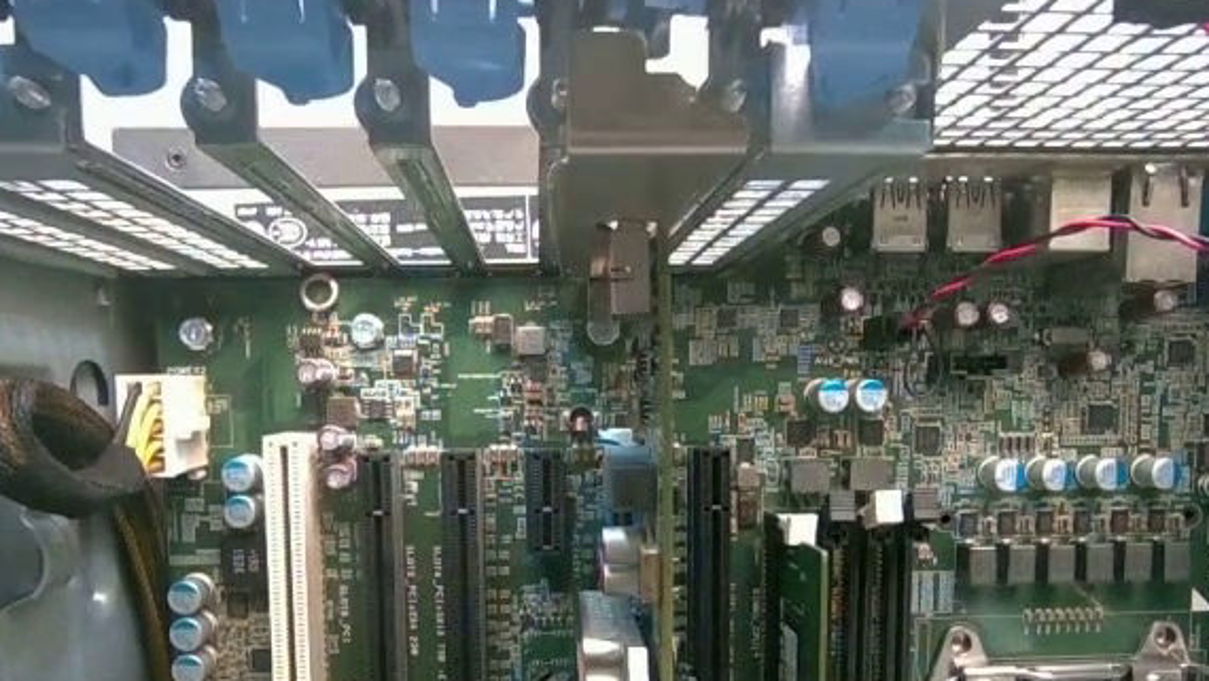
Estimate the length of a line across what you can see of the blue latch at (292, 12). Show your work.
Actual span: about 1.2 cm
Edges: (222, 28), (340, 2)
Span in pixels = sqrt((340 - 222)^2 + (28 - 2)^2) = 121 px
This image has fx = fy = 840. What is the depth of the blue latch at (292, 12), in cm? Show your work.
Distance = focal length * actual span / span in pixels = 840 * 1.2 / 121 = 8.3 cm
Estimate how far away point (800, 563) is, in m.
0.195
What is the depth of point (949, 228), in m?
0.195
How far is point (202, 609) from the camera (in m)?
0.207
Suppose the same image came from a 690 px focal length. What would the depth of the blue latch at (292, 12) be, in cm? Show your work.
Distance = focal length * actual span / span in pixels = 690 * 1.2 / 121 = 6.8 cm
